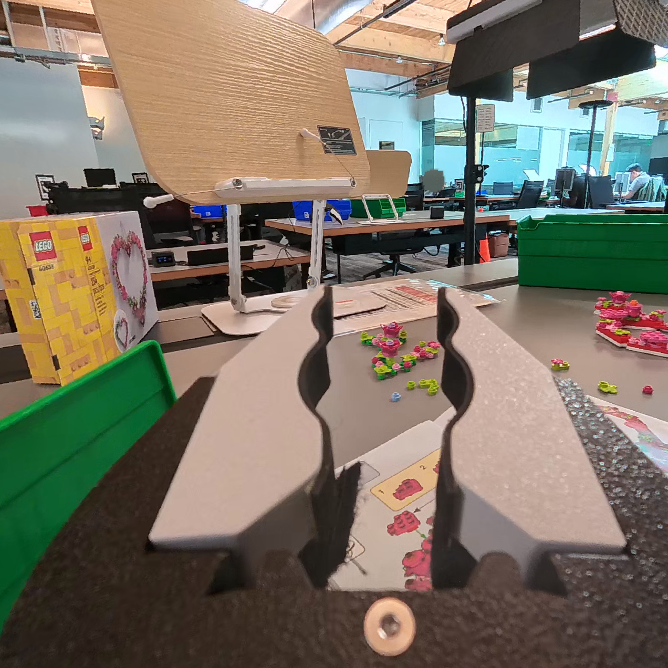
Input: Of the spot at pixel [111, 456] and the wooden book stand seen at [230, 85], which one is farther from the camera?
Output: The wooden book stand seen at [230, 85].
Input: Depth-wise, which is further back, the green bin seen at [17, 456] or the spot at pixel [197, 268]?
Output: The spot at pixel [197, 268].
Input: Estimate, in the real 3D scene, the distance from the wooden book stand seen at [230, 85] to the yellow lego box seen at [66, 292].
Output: About 11.9 inches.
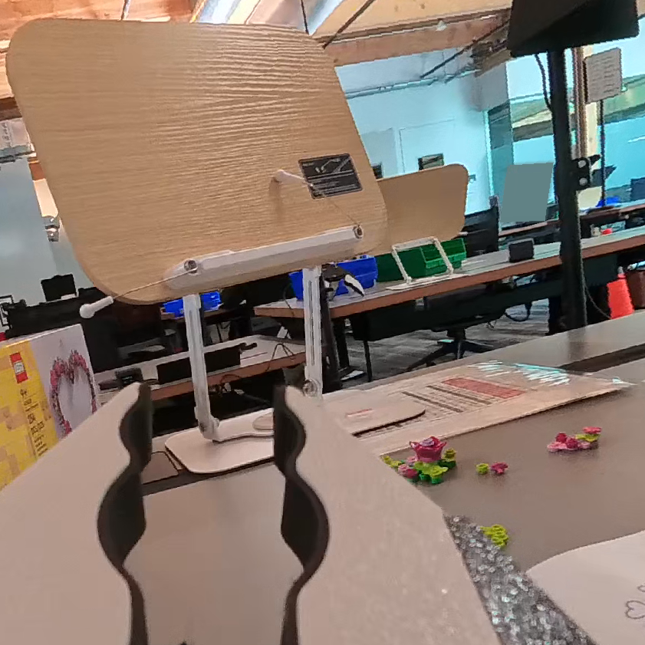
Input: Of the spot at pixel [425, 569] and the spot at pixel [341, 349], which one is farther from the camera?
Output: The spot at pixel [341, 349].
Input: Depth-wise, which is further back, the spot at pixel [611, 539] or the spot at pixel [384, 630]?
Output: The spot at pixel [611, 539].
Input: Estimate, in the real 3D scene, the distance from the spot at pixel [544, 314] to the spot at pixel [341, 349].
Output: About 97.9 inches.
